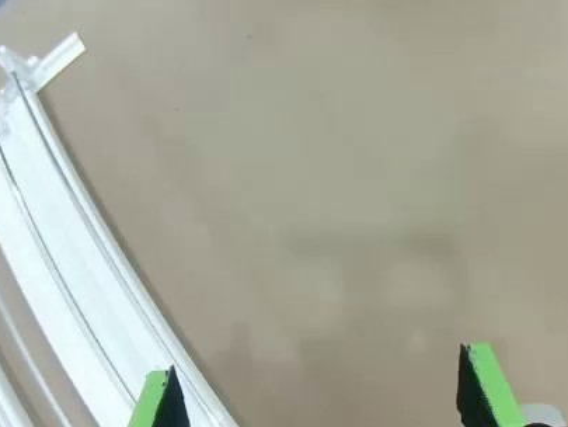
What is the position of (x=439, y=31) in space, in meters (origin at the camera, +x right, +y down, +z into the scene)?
(0.082, -0.097, 0.250)

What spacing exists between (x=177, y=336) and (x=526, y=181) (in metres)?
0.192

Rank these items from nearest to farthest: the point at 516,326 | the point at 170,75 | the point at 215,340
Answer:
the point at 516,326 → the point at 215,340 → the point at 170,75

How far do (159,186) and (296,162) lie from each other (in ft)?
0.244

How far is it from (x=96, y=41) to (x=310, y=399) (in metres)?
0.240

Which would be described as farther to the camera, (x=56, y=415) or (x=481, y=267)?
(x=56, y=415)

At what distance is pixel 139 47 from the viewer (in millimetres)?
280

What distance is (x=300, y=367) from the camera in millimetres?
238

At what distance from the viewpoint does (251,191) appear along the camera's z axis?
25.5 cm

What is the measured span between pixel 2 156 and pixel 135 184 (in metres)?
0.100

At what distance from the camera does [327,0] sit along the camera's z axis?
0.263 metres

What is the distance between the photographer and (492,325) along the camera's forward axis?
0.736 ft

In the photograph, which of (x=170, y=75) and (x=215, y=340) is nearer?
(x=215, y=340)

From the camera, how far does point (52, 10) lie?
29.8 cm

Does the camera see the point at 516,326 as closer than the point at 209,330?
Yes

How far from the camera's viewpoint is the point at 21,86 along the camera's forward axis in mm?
291

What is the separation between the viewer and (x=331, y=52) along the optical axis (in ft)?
0.847

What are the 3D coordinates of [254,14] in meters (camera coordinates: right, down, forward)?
(-0.017, -0.111, 0.270)

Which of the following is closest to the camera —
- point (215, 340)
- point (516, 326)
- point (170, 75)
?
point (516, 326)

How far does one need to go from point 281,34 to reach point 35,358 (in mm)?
230

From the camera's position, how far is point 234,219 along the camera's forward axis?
0.833 feet

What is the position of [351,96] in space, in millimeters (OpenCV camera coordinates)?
(34, -60, 253)

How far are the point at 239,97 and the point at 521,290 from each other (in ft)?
0.570
